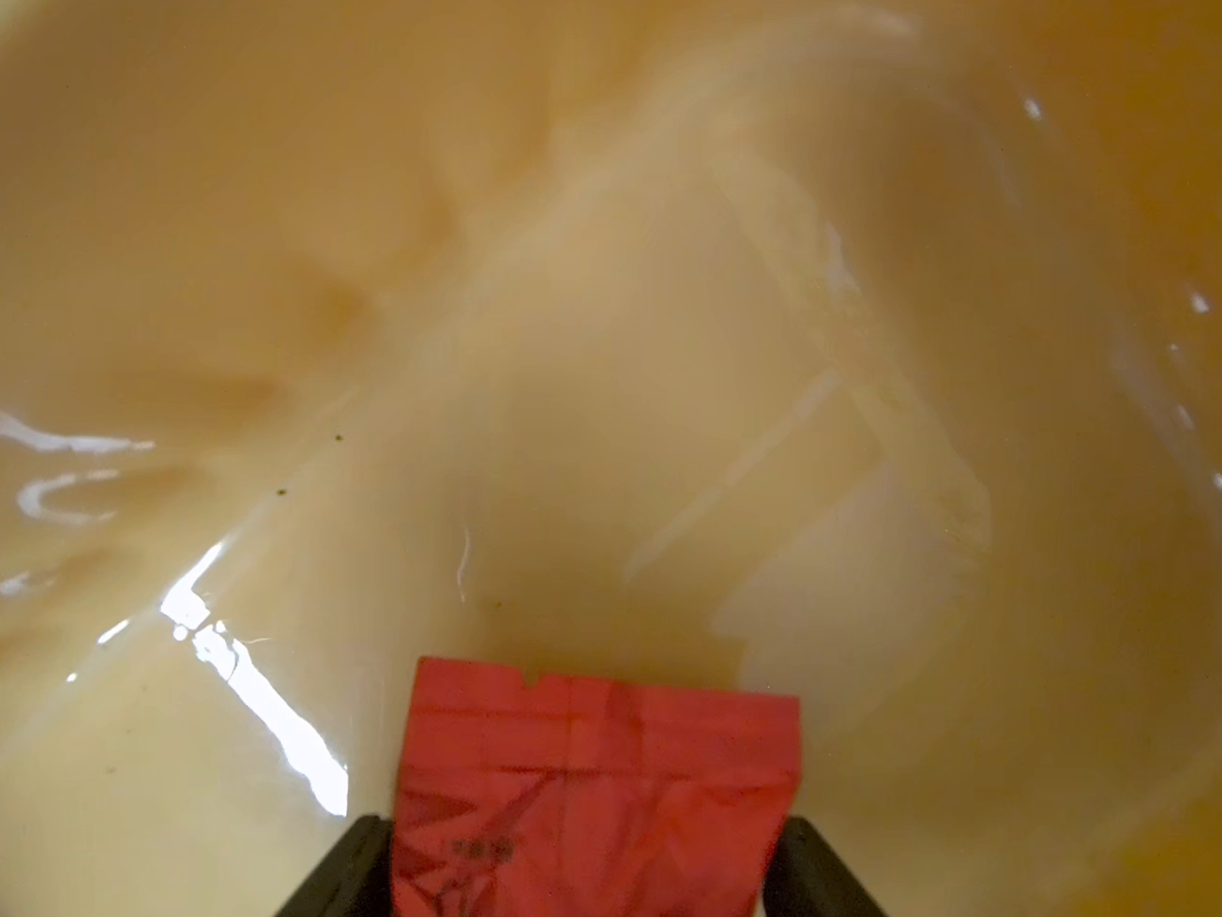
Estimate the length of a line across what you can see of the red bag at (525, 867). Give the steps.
True span ≈ 4.5 cm
Edges: (392, 853), (758, 894)
Span in the image = √((758 - 392)² + (894 - 853)²) = 368 px
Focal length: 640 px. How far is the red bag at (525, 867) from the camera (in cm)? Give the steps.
Depth = focal length × true span / span in the image = 640 × 4.5 / 368 = 7.8 cm
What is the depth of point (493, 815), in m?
0.08
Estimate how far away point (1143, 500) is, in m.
0.10
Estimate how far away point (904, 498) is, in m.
0.10
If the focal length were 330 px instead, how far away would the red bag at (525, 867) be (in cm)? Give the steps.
Depth = focal length × true span / span in the image = 330 × 4.5 / 368 = 4.0 cm
